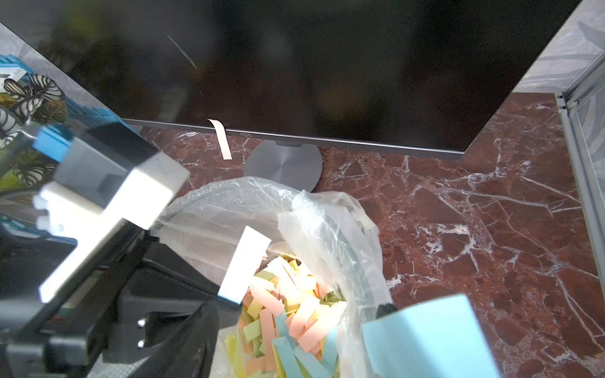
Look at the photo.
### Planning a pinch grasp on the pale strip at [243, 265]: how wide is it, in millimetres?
20 millimetres

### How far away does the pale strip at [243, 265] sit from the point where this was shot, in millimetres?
159 millimetres

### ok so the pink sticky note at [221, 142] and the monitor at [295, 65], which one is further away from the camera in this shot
The pink sticky note

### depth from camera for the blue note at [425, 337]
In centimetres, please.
5.8 centimetres

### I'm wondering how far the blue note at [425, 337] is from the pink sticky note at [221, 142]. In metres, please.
0.378 metres

